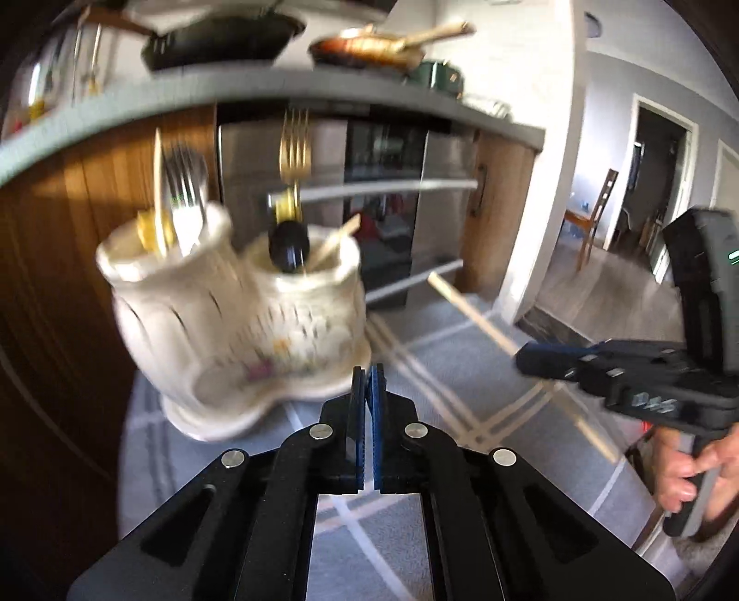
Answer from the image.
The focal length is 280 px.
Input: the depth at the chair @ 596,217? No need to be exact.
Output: approximately 165 centimetres
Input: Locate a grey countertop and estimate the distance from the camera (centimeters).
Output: 277,93, 27 centimetres
